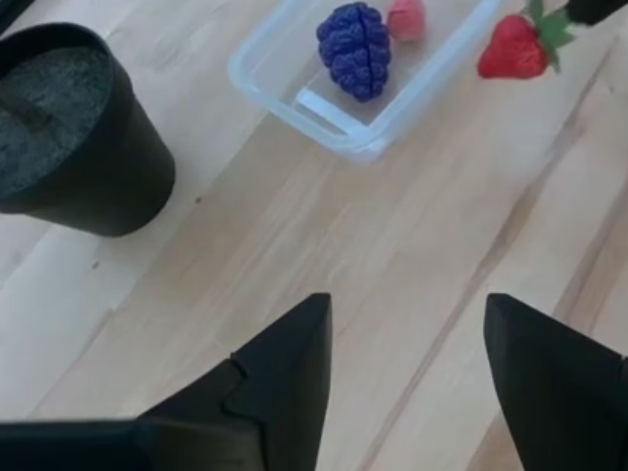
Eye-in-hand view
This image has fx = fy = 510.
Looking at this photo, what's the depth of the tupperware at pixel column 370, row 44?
Around 32 cm.
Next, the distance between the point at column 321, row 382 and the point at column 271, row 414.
roughly 3 cm
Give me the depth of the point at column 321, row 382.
9 cm from the camera.
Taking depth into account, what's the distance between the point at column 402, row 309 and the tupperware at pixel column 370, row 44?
~17 cm
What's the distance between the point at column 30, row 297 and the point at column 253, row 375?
About 35 cm apart.
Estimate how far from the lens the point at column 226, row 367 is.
Estimated at 7 cm.
